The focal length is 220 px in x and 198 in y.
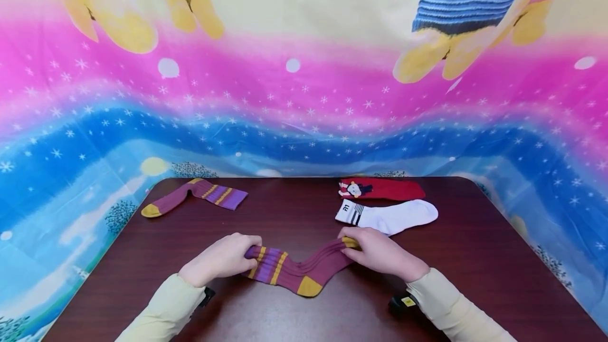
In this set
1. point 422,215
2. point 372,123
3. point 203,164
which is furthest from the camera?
point 203,164

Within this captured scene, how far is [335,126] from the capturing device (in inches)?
20.08

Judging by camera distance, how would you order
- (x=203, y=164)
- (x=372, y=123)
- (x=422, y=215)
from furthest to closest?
(x=203, y=164), (x=422, y=215), (x=372, y=123)

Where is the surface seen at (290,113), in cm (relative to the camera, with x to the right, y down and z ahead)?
(-2.3, -14.1, 49.0)

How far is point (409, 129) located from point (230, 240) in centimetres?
50.8

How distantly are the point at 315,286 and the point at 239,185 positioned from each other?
395mm

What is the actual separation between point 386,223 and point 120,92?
0.707m

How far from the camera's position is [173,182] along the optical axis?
0.736 m

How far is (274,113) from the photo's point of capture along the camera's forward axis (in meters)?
0.489

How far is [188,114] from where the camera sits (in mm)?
507

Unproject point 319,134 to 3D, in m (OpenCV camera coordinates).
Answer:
(0.045, -0.096, 0.530)

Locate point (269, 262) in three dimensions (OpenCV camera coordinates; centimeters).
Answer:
(-6.7, 21.8, 47.6)

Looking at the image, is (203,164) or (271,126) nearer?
(271,126)

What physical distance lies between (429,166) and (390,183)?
140 mm

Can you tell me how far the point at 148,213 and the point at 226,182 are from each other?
22.4 centimetres

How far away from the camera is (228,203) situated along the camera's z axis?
2.051ft

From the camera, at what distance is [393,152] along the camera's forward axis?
62.5 cm

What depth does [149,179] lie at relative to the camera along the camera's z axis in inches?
26.20

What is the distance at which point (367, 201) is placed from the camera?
0.614 metres

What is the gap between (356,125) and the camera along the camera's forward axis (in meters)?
0.508

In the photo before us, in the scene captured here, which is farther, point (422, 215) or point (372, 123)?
point (422, 215)

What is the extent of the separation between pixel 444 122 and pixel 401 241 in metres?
0.355
